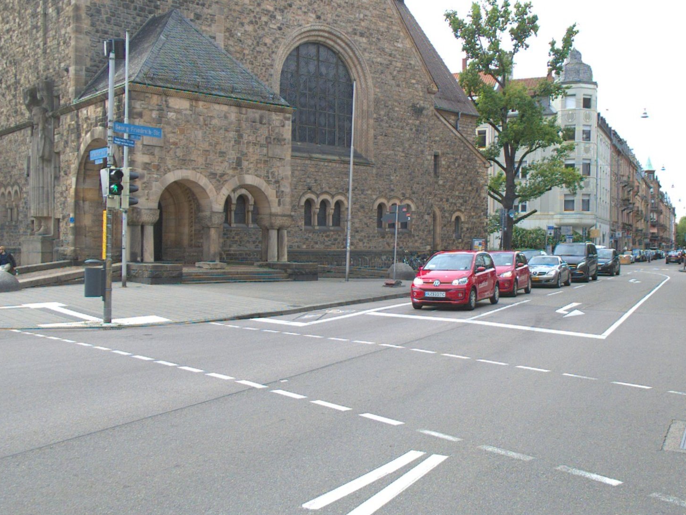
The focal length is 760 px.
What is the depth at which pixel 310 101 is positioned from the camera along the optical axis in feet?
138

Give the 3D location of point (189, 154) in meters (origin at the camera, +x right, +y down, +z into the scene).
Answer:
(-5.72, -3.67, 28.50)

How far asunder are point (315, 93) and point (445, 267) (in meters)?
22.9

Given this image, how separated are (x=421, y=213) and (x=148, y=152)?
22703mm

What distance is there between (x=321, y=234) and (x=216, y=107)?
13.7 meters

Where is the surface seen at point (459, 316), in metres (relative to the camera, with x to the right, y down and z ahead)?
(2.69, 1.30, 17.64)

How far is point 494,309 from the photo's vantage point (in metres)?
19.5

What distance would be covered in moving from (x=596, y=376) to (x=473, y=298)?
1014 centimetres

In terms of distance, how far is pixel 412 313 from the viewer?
18.7 meters

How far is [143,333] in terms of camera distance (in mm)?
14486

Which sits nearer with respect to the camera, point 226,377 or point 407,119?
point 226,377

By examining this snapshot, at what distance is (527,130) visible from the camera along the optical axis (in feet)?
227

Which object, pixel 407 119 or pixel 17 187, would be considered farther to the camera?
pixel 407 119

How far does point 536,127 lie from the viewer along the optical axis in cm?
6914

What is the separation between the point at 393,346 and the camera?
39.9 ft

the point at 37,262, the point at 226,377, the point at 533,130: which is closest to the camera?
the point at 226,377

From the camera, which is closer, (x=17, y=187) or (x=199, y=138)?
(x=199, y=138)

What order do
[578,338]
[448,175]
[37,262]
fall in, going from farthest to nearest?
[448,175] > [37,262] > [578,338]

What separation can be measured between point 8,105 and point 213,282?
58.3ft

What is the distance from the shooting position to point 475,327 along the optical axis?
50.5 ft

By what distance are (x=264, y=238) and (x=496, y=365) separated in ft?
72.3

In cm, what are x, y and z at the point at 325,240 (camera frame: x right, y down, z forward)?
(-96, -90, 4187)

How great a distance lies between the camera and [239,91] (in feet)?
99.4
